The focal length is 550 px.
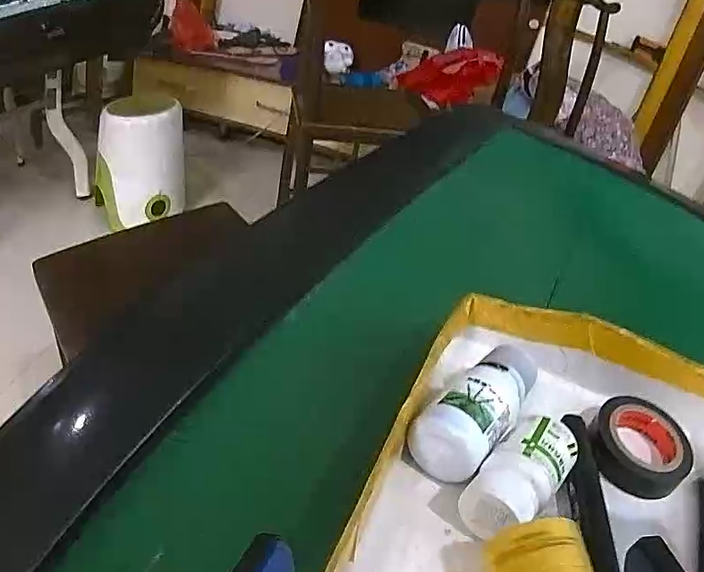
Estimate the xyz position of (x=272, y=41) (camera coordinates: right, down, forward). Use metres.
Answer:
(-0.423, -1.189, 2.477)

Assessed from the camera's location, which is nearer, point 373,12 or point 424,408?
point 424,408

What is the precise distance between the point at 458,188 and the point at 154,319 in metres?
0.312

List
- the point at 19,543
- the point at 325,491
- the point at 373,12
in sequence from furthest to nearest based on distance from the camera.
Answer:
the point at 373,12
the point at 325,491
the point at 19,543

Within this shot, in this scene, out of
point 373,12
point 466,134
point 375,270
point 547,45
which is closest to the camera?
point 375,270

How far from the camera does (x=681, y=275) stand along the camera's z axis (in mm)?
466

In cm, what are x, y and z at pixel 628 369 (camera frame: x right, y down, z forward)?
(15.6, 4.4, 28.2)

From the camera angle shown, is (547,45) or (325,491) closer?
(325,491)

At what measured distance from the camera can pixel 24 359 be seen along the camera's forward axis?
1214 millimetres

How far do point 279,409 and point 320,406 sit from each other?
0.067 ft

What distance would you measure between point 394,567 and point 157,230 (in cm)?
81.6

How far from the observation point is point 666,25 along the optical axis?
5.880ft

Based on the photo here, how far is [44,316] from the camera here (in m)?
1.345

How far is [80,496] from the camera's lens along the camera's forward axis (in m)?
0.194

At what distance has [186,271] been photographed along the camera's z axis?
12.82 inches

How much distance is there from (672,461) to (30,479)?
0.313 m

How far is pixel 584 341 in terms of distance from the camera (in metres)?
0.287

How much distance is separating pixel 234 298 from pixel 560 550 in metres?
0.218

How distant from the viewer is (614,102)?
6.709 feet

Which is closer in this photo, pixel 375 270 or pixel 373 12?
pixel 375 270

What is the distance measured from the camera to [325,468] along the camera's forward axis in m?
0.231

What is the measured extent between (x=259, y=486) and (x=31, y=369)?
1.245 meters

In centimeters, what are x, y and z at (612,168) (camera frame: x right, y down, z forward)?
(33.5, -16.9, 66.6)
